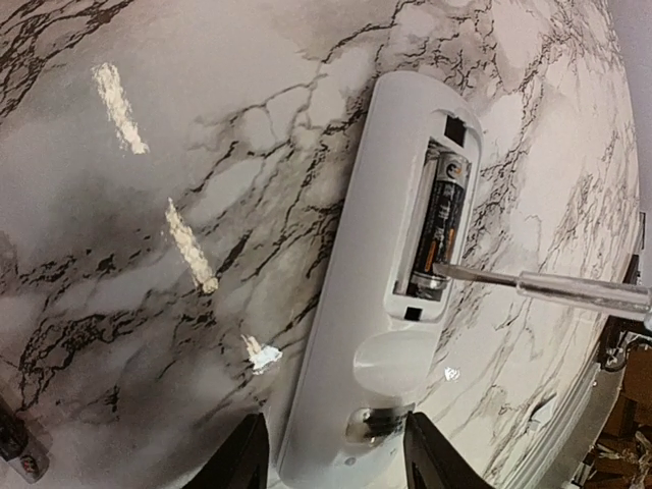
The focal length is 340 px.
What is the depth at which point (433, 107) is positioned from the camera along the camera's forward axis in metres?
0.091

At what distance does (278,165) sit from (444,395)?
12.7cm

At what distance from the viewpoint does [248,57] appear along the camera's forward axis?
7.9 cm

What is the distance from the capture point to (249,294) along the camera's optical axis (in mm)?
90

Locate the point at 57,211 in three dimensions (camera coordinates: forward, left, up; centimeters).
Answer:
(6.1, 6.3, 0.9)

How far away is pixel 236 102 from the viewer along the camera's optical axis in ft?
0.263

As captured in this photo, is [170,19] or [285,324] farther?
[285,324]

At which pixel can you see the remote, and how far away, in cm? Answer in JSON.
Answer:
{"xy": [357, 306], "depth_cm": 8.9}

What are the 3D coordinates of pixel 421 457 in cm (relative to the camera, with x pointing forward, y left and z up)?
(7.4, -2.2, -5.2)

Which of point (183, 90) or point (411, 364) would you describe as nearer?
point (183, 90)

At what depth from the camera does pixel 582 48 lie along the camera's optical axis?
8.22 inches

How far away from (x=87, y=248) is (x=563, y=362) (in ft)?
1.103

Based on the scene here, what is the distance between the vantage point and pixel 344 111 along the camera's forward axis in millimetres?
97

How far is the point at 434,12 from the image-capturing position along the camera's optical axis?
0.365 ft

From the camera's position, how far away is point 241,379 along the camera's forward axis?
92mm

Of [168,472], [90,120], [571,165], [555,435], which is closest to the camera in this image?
[90,120]

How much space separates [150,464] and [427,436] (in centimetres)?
8.0

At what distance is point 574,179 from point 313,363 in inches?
8.92
